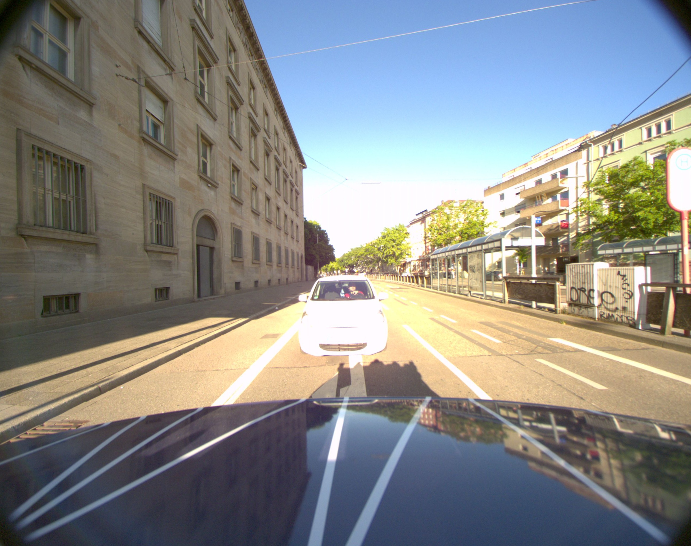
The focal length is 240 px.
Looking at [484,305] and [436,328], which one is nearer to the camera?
[436,328]

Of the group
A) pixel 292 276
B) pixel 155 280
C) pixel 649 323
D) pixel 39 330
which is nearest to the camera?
pixel 649 323

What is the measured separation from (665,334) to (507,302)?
5809 millimetres

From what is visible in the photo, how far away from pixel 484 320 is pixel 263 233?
18.8 meters

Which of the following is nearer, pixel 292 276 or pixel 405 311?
pixel 405 311

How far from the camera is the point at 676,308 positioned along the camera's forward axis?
461 centimetres

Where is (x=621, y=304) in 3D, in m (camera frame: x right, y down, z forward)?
(6.21, 0.65, 5.48)

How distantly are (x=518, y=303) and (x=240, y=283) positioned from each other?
1598 cm

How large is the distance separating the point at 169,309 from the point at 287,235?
68.3ft

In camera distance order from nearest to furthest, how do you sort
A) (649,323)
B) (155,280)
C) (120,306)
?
1. (649,323)
2. (120,306)
3. (155,280)

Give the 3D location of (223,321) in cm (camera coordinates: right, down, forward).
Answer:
(-418, 157, 825)

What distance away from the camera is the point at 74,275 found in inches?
260

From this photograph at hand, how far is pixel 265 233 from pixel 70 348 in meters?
17.6

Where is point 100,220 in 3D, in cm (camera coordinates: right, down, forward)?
(-747, -167, 736)

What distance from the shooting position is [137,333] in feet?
21.3

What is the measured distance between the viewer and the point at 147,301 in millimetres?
9010

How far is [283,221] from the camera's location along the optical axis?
2796 cm

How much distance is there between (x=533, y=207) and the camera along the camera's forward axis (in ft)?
108

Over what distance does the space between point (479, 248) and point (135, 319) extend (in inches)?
545

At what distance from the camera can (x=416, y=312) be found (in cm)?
947

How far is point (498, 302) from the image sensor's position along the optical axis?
10.7 meters

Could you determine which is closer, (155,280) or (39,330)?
(39,330)

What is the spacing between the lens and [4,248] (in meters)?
5.28
